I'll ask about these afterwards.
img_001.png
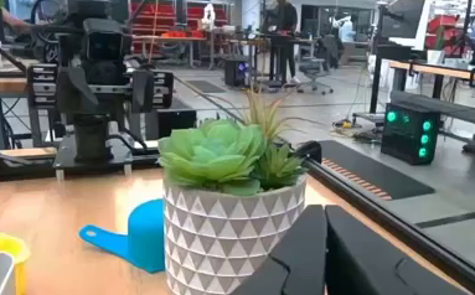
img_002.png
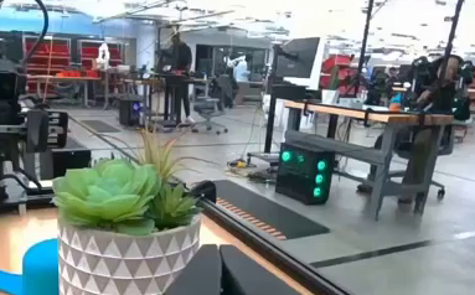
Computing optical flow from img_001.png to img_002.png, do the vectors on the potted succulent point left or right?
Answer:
Left.
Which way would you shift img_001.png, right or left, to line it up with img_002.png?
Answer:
Left.
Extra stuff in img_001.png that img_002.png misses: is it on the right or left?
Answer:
Left.
